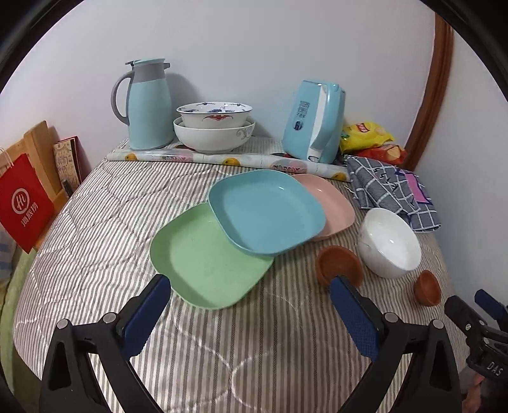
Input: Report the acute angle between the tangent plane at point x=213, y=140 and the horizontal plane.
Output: About 77°.
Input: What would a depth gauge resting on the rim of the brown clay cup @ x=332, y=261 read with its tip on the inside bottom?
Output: About 21 millimetres.
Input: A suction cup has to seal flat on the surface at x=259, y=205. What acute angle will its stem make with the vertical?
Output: About 7°.
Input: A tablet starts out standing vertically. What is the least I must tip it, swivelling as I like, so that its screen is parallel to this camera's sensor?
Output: About 43°.
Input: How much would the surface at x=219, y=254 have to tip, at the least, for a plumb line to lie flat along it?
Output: About 84°.
